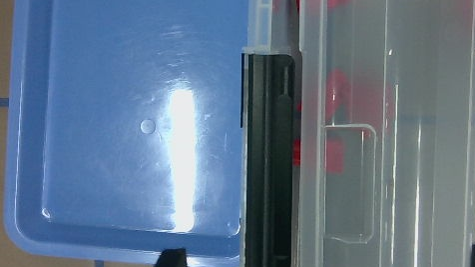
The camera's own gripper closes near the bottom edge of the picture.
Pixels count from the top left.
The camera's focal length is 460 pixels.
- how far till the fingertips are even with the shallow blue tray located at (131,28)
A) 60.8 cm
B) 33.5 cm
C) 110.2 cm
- B
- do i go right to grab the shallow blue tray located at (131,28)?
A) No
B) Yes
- A
